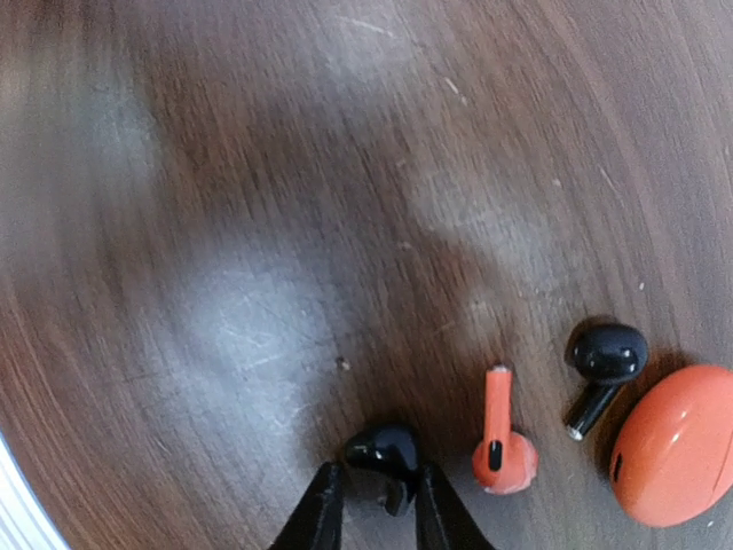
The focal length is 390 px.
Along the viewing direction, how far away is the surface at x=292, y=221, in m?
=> 0.087m from the camera.
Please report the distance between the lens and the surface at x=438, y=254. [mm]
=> Roughly 86mm from the viewpoint.
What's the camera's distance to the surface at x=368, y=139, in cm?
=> 8.4cm from the camera.
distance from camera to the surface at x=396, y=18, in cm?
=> Its depth is about 8.0cm.
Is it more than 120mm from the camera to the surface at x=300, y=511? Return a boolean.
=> false
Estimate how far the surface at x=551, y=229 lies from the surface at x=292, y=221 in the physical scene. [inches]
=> Roughly 2.4in in a straight line.
